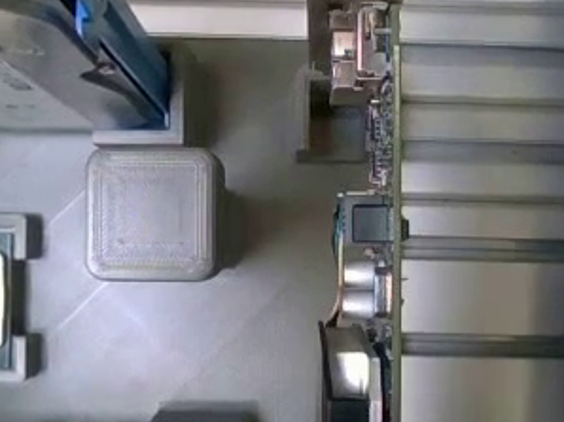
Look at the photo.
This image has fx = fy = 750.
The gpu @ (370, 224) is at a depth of 154 millimeters.
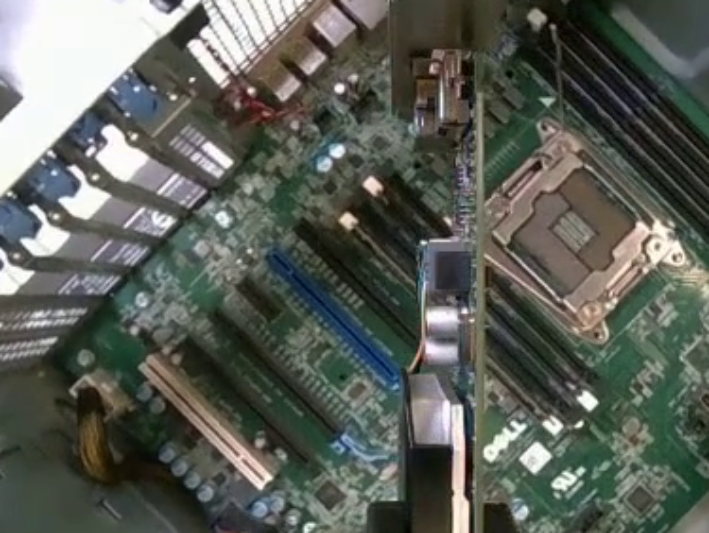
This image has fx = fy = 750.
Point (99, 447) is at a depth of 314 millimeters.
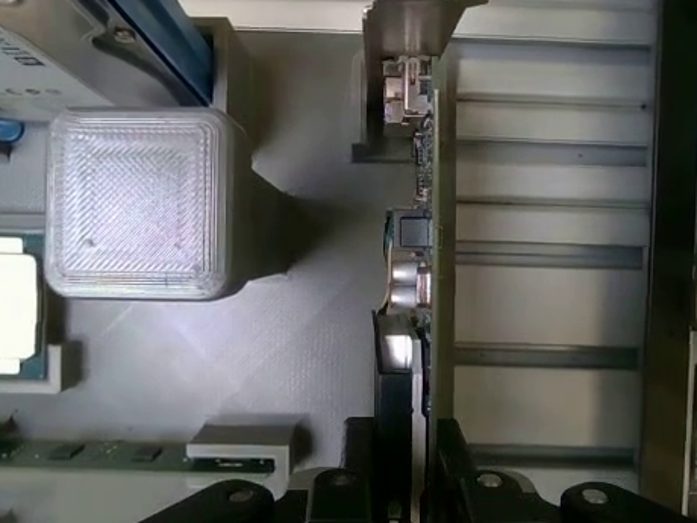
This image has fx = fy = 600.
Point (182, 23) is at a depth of 162 millimeters.
